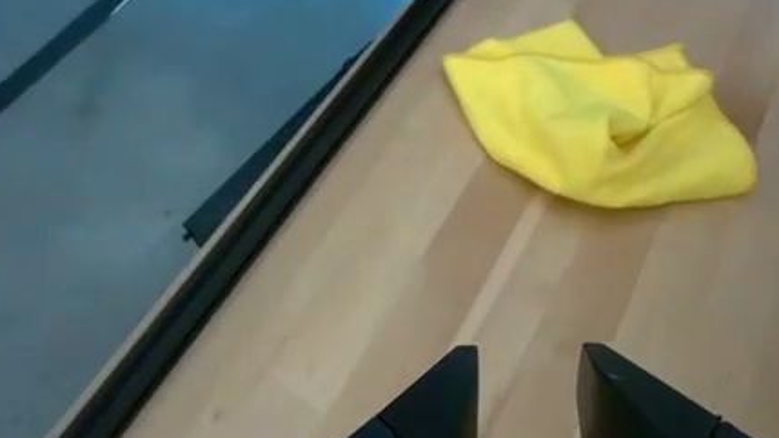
Only counting the approach direction, the cloth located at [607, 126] is forward of the fingertip plane by 31.3 centimetres.
With respect to the gripper tips, the lateral displacement of the cloth is 7.7 centimetres to the right.
In the gripper frame, the vertical correction needed to align with the cloth is 0.9 centimetres up.
